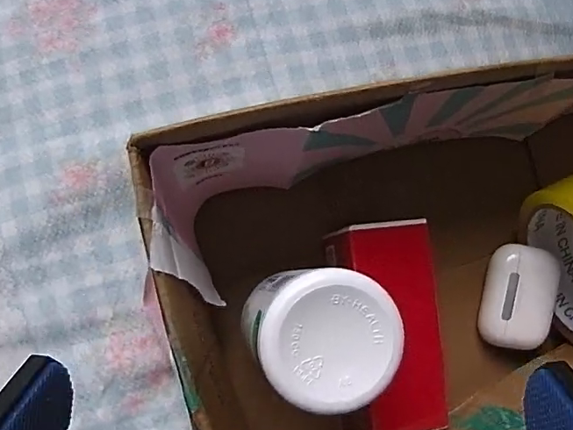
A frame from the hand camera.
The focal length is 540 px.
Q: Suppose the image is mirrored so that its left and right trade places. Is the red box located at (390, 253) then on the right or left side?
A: Left
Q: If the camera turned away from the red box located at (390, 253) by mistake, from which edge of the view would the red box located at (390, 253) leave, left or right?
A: Right
